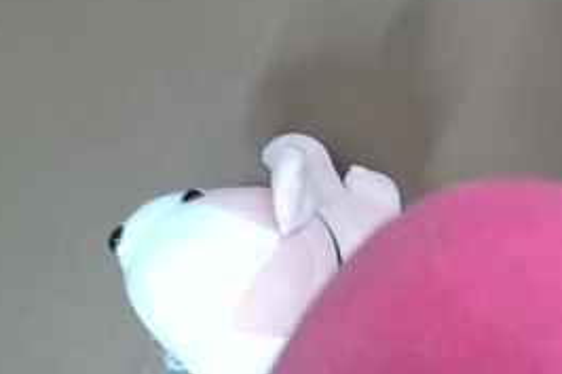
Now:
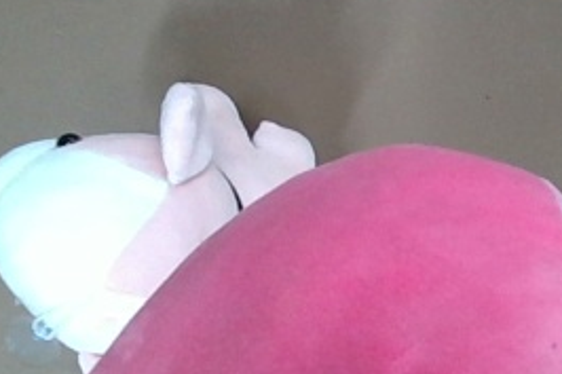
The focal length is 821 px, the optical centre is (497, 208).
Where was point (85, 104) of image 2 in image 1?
[197, 150]
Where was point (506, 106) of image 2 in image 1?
out of view
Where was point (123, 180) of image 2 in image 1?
[241, 232]
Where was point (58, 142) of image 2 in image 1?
[183, 197]
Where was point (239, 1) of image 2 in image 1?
[331, 58]
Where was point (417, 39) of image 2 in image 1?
[491, 87]
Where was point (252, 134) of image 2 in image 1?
[343, 178]
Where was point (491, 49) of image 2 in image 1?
[559, 94]
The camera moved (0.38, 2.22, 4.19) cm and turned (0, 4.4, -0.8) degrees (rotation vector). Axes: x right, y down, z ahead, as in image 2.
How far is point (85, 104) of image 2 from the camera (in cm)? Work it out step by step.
Same point in image 1: (197, 150)
Lens distortion: small
Corrected for the turn = (197, 150) rotated by (0, -4.4, 0.8) degrees = (124, 143)
Parallax in x = 124 − 85 = 39 px
Pixels from centre = 124 − 497 = -373 px
Depth = (focal length × move right − pixels from centre × move ahead) ÷ parallax = (821 × 0.38 − (-373) × 4.19) ÷ 39 = (311.98 − (-1562.87)) ÷ 39 = 1874.85 ÷ 39 = 48.1 cm
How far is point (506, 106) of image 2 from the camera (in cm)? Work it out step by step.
Same point in image 1: out of view, so can't triangulate
Depth by eye ≈ 51.2 cm
